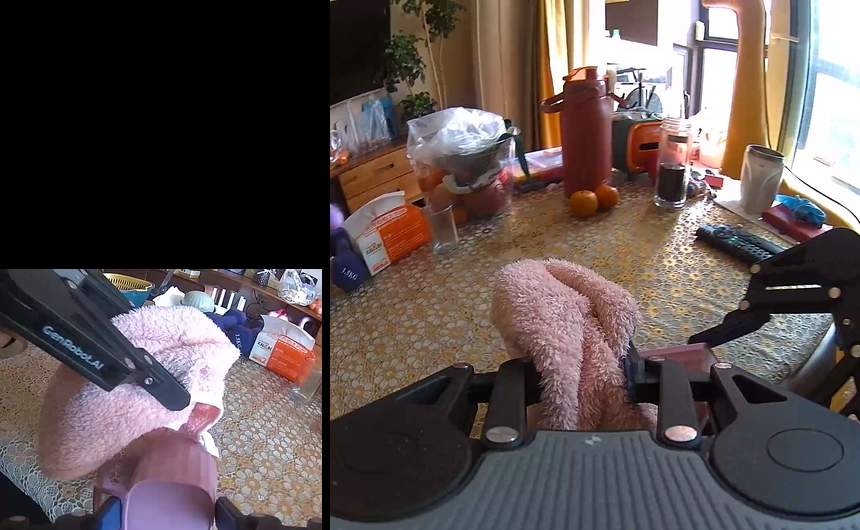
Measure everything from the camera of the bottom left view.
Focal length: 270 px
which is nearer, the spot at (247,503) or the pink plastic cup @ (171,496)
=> the pink plastic cup @ (171,496)
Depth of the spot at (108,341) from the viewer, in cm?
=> 12.6 centimeters
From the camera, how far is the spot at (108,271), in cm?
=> 247.5 centimeters
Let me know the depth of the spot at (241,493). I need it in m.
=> 0.283 meters
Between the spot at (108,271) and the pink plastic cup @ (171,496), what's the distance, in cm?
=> 273.8 centimeters
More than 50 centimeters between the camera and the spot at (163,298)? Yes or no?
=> yes
